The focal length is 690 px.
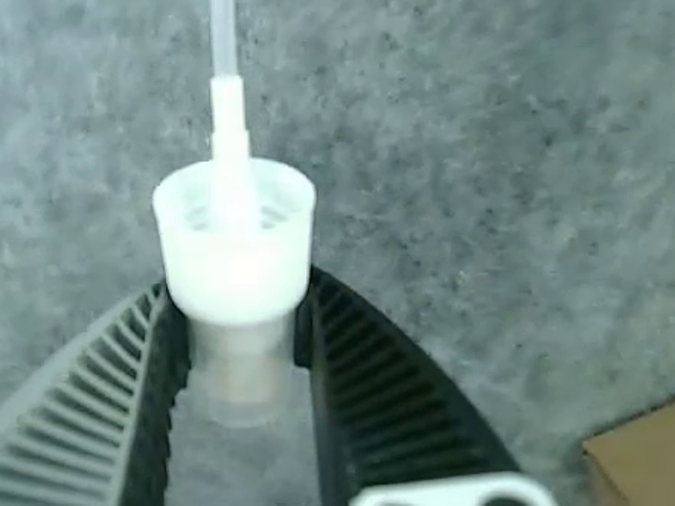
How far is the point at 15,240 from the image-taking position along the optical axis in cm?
14.2

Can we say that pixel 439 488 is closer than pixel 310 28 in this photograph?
Yes

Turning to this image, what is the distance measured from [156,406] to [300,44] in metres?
0.071

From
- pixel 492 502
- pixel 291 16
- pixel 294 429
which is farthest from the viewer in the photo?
pixel 294 429

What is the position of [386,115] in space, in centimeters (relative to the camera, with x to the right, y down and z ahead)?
(1.0, -2.8, 13.8)

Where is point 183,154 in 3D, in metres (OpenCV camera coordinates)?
(-0.031, -0.020, 0.136)

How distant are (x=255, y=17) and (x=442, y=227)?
6.0 cm

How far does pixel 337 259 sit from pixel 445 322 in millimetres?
30

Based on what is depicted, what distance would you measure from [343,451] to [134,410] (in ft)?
0.094

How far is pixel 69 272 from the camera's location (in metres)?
0.147

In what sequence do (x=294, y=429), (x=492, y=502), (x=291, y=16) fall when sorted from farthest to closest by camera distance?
(x=294, y=429)
(x=291, y=16)
(x=492, y=502)

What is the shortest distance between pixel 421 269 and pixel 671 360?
68mm

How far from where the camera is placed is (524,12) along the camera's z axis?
0.131 meters

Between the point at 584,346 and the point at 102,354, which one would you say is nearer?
the point at 102,354

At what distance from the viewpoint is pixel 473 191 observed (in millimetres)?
148

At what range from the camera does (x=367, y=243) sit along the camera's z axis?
15.1cm

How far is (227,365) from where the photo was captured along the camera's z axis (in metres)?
0.121

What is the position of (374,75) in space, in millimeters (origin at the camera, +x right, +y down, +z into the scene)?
(7, -34, 134)

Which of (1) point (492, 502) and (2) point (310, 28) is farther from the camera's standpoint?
(2) point (310, 28)

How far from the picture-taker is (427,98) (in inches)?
5.39

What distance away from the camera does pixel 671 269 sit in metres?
0.162

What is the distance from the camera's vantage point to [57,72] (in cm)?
12.5

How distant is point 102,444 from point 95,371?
0.016 m
